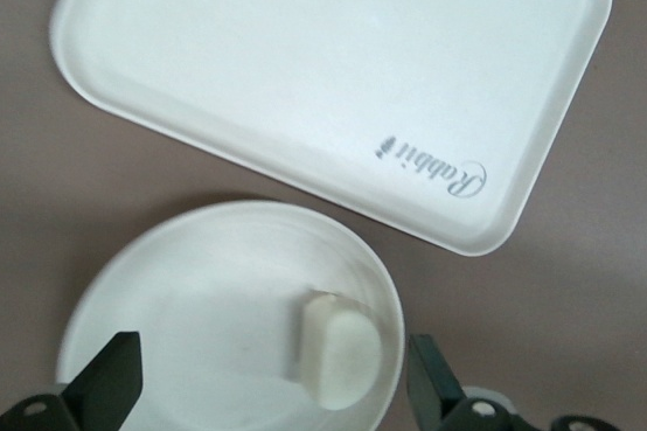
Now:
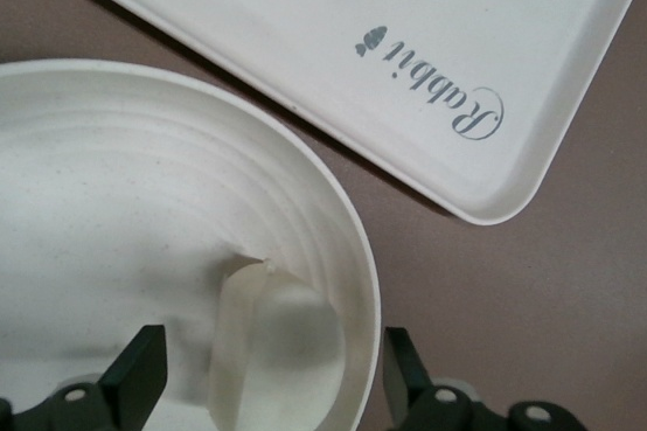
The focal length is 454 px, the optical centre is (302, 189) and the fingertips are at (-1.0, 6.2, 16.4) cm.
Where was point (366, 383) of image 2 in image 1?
[396, 365]
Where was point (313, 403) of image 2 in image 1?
[363, 378]
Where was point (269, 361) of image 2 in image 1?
[335, 355]
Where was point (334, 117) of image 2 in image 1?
[364, 200]
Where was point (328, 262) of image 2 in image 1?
[368, 290]
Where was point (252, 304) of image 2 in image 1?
[324, 322]
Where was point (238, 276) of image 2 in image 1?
[313, 304]
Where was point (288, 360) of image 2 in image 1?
[346, 354]
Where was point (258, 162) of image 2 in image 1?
[319, 237]
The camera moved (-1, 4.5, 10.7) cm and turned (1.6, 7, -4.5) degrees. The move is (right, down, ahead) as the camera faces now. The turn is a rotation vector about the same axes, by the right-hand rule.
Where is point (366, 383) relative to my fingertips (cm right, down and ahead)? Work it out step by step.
In image 1: (396, 365)
Lens distortion: small
Corrected for the turn = (396, 365) rotated by (-1.6, -7, 4.5) degrees = (326, 381)
Shift in x = 326 − 366 = -40 px
Pixels from centre = 326 − 302 = 24 px
Depth = (focal length × move right − pixels from centre × move ahead) ÷ shift = (454 × (-1) − 24 × 10.7) ÷ (-40) = (-454 − 256.8) ÷ (-40) = -710.8 ÷ (-40) = 17.8 cm
Right of the camera = (x − centre x) × depth ÷ focal length = (366 − 302) × 17.8 ÷ 454 = 2.5 cm
Down from the camera = (y − centre y) × depth ÷ focal length = (383 − 189) × 17.8 ÷ 454 = 7.6 cm
Offset = (right, down, depth) − fingertips = (2.5, 7.6, 17.8) − (-1.0, 6.2, 16.4) = (3.5, 1.4, 1.4) cm
Would closing now pinch that exact spot? maybe
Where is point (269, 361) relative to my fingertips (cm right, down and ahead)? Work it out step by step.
In image 1: (335, 355)
Lens distortion: small
Corrected for the turn = (335, 355) rotated by (-1.6, -7, 4.5) degrees = (266, 370)
Shift in y = 370 − 361 = 9 px, too small to triangulate
Depth by eye ≈ 14.6 cm
Right of the camera = (x − centre x) × depth ÷ focal length = (269 − 302) × 14.6 ÷ 454 = -1.1 cm
Down from the camera = (y − centre y) × depth ÷ focal length = (361 − 189) × 14.6 ÷ 454 = 5.5 cm
Offset = (right, down, depth) − fingertips = (-1.1, 5.5, 14.6) − (-1.0, 6.2, 16.4) = (-0.1, -0.7, -1.8) cm
Would closing now pinch that exact spot? yes
